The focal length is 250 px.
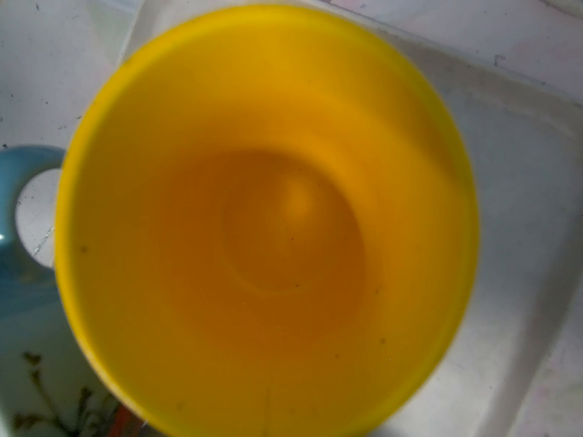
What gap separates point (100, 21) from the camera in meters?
0.16

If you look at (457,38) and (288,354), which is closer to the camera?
(288,354)

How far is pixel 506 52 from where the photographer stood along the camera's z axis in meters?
0.14

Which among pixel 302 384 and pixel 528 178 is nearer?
pixel 302 384

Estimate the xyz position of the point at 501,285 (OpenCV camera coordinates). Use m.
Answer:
(0.117, 0.035, 0.141)

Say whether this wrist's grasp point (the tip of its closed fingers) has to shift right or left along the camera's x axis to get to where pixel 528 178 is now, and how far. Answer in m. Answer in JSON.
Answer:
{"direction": "right", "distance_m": 0.134}

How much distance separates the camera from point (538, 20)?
14.4cm

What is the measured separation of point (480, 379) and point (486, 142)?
4.91 inches

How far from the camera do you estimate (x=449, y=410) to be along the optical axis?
14.1cm

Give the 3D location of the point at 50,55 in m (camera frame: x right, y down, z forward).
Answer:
(-0.157, -0.100, 0.159)

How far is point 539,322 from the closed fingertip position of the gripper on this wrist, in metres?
0.15

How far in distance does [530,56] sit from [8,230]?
0.24 m

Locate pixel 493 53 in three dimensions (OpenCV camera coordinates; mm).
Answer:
(112, -86, 145)

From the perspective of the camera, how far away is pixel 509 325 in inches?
5.54

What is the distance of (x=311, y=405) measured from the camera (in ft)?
0.21

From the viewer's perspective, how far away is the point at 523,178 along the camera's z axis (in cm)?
14.1

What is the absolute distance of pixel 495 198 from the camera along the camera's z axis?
5.57 inches

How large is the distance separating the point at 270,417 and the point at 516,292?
0.498ft

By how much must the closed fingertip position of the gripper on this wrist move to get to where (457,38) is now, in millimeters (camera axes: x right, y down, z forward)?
(97, -148, 54)

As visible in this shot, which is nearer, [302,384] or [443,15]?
[302,384]

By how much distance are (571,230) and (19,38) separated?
0.35 m

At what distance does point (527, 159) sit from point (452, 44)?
0.07 meters

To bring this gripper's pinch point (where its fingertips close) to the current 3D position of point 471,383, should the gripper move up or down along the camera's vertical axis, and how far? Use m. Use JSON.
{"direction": "down", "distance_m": 0.034}

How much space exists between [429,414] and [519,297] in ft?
0.26

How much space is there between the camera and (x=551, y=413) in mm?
141
